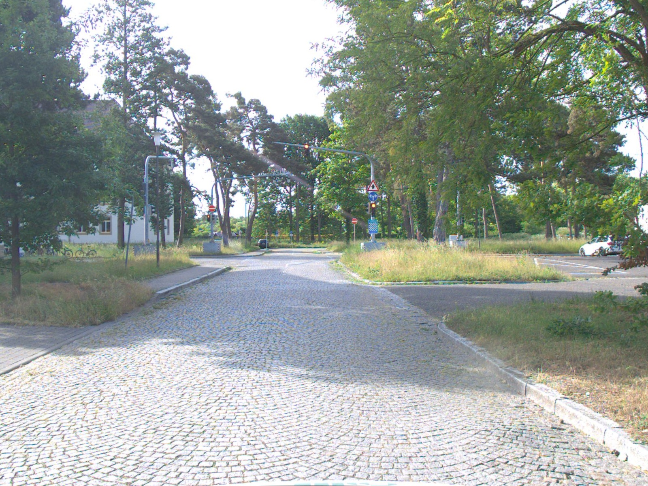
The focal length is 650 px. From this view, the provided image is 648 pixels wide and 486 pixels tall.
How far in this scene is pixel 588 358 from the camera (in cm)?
732

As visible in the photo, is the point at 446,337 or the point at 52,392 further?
the point at 446,337

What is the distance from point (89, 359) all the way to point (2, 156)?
6.95 metres

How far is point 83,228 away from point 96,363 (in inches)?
306

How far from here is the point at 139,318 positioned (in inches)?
530

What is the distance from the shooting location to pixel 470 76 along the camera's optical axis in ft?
33.2

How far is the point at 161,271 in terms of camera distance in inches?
1012

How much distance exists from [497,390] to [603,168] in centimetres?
290

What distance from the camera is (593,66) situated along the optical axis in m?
7.00

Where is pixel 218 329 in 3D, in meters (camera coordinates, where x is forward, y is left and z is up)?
(11.26, 1.83, -1.42)

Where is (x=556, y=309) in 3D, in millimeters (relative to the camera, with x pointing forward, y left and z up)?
(11820, -4161, -1132)

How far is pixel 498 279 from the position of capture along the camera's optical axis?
73.7 feet

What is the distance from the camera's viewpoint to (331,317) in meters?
12.8

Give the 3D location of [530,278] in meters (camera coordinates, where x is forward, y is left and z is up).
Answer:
(22.59, -7.08, -1.16)

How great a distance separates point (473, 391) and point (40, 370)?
528cm

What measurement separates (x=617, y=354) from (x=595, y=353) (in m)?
0.22

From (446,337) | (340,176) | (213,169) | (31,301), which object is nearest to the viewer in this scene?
(446,337)

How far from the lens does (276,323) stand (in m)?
11.7

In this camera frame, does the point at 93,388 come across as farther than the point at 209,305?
No

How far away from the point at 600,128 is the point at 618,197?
5804 millimetres

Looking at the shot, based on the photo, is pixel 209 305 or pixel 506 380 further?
pixel 209 305

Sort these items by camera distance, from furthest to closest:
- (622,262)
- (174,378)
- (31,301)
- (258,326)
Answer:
(31,301) → (258,326) → (622,262) → (174,378)

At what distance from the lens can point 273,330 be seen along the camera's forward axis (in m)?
10.9
